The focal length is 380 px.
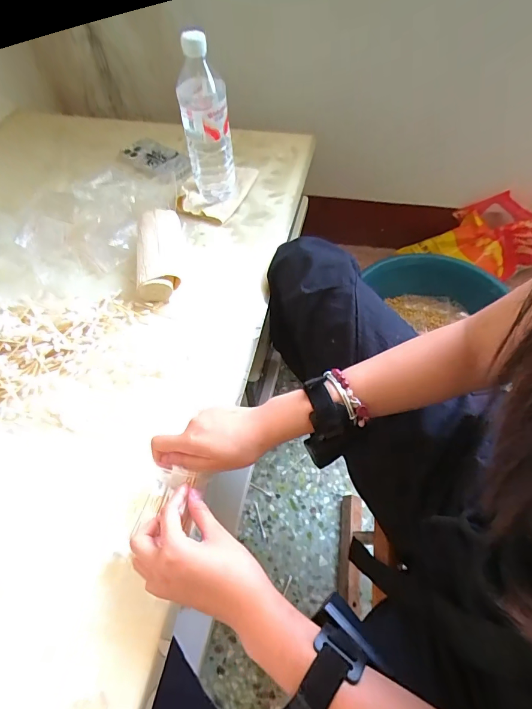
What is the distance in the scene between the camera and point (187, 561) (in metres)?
0.295

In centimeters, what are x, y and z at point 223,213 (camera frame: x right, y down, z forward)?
(-7.0, -22.9, 61.1)

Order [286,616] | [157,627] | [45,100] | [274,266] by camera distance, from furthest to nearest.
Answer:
1. [45,100]
2. [274,266]
3. [157,627]
4. [286,616]

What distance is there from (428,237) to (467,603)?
899 mm

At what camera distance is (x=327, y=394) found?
0.364 meters

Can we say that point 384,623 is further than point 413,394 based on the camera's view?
Yes

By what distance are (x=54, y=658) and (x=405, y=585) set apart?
1.077 ft

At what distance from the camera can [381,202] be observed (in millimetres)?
901

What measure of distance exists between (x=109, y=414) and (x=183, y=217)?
1.120 feet

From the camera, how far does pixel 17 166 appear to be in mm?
713

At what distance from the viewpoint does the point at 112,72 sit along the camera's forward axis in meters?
0.867

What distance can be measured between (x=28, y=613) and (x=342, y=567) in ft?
1.721

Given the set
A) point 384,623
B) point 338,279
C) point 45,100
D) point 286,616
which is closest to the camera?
point 286,616

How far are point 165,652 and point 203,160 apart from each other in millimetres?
589

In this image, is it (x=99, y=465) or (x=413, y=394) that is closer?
(x=413, y=394)

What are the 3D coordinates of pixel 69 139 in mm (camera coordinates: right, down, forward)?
(-367, -402, 704)

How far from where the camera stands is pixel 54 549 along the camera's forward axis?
0.371 meters

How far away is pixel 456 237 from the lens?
0.941m

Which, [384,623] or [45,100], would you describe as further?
[45,100]

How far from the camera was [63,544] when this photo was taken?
1.223 feet

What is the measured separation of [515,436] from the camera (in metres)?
0.234

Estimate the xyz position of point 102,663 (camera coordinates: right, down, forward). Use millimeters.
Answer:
(-141, 266, 324)

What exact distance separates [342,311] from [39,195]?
1.959 feet
